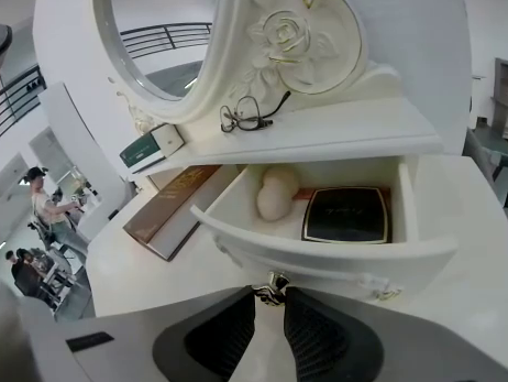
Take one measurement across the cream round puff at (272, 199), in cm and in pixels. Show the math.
True size ≈ 4.4 cm
Endpoints: (265, 184), (281, 216)
Apparent size = √((281 − 265)² + (216 − 184)²) = 36 px
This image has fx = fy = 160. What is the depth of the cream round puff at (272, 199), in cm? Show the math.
Distance = focal length × true size / apparent size = 160 × 4.4 / 36 = 19.6 cm
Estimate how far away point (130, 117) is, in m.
0.444
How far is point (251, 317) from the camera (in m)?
0.095
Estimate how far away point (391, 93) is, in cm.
14.8
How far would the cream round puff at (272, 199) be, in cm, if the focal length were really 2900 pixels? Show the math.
Distance = focal length × true size / apparent size = 2900 × 4.4 / 36 = 354.4 cm
